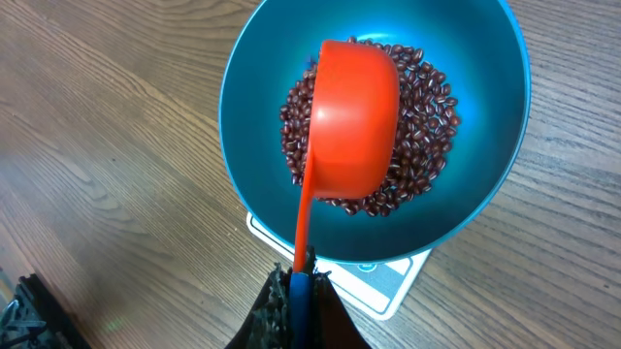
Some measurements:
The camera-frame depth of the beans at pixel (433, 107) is 199 mm.
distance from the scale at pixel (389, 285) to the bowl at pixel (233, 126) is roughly 163 mm
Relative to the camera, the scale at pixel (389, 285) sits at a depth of 237 mm.
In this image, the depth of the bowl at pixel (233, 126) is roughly 207 mm.
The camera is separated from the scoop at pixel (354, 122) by 117 mm.
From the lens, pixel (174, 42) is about 364 mm away.
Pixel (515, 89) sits 137 mm from the camera.
